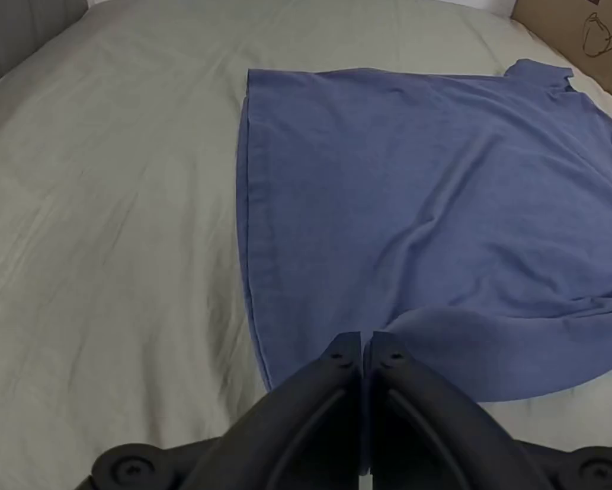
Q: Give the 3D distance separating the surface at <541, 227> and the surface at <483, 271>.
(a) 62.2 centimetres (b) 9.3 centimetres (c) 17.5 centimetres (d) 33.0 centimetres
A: b
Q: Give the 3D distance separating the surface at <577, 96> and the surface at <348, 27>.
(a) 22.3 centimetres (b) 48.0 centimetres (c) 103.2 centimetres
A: b
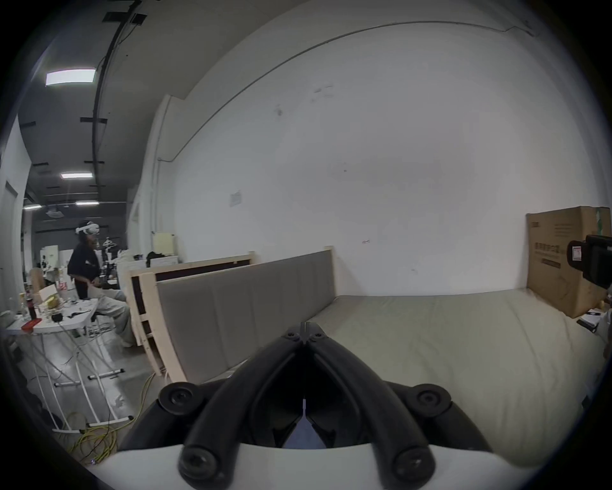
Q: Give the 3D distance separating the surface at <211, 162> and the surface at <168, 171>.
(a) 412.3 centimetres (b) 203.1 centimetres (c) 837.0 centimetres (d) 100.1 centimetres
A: b
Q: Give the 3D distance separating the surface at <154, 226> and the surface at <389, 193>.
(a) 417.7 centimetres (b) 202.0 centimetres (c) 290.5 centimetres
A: a
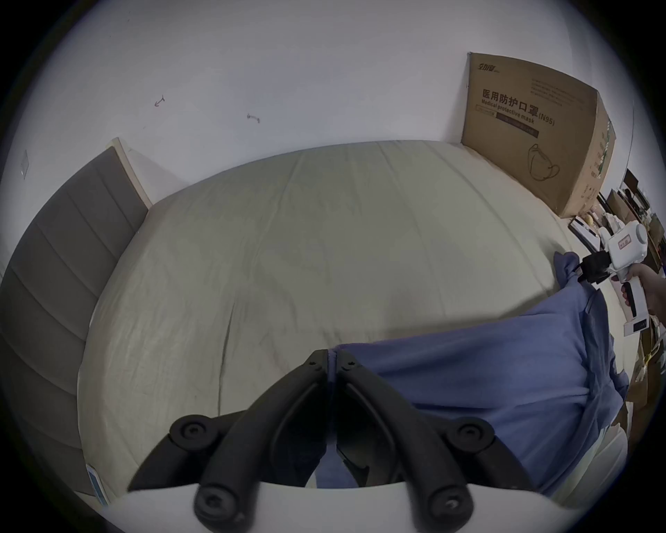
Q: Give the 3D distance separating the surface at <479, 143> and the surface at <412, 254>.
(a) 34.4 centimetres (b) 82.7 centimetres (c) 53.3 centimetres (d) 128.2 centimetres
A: b
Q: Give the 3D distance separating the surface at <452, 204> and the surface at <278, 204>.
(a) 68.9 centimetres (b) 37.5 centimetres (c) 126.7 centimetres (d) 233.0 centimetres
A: b
